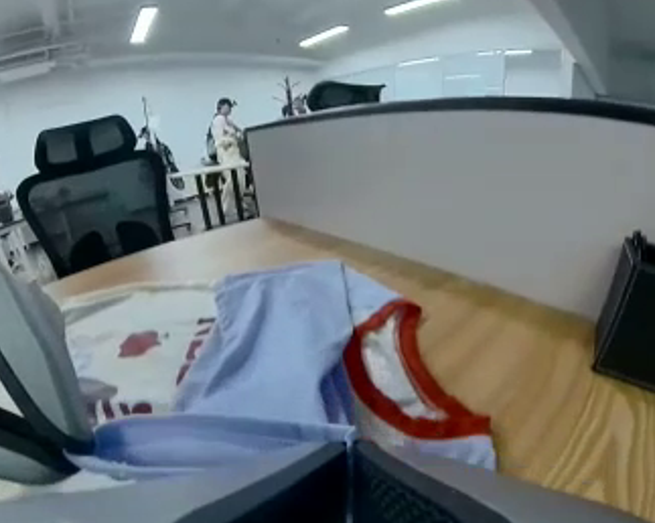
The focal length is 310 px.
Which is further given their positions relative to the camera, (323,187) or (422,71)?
(422,71)

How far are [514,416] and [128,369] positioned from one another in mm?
368

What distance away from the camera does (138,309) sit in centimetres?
41.0

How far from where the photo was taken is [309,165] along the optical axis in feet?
2.10

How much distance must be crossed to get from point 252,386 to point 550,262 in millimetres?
368

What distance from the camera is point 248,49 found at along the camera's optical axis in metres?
5.18

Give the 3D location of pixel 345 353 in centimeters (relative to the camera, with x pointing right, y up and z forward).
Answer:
(1.7, -8.9, 28.5)

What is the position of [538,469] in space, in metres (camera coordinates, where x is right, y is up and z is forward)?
(0.142, -0.138, 0.150)

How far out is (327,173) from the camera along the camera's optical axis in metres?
0.60

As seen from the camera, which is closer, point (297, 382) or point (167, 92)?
point (297, 382)

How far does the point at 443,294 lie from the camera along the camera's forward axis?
15.20 inches

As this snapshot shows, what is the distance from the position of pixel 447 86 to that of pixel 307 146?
555.3cm

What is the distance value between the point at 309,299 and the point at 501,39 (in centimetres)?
576.7

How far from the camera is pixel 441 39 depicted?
4645 millimetres

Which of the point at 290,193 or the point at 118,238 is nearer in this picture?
the point at 290,193

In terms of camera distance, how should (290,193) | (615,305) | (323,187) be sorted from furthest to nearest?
(290,193) → (323,187) → (615,305)

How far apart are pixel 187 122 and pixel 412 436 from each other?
230.41 inches

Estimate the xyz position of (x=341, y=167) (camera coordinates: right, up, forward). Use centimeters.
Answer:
(2.5, 17.7, 56.7)

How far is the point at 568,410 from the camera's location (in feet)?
0.62

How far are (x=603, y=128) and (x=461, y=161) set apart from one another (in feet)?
0.59

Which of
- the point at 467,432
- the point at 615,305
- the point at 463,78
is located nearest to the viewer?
the point at 467,432

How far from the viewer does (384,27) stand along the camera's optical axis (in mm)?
5149

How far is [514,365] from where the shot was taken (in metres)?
0.25
